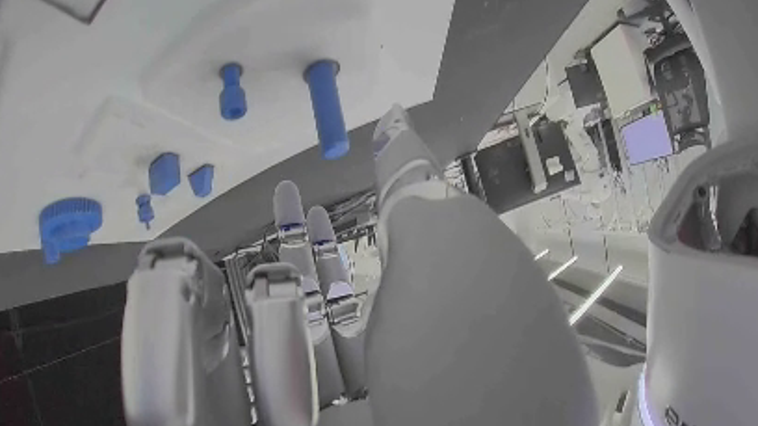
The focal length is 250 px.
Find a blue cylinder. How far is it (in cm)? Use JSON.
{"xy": [320, 77], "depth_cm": 12.2}
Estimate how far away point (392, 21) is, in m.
0.117
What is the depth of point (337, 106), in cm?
12.5
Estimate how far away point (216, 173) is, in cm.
19.2
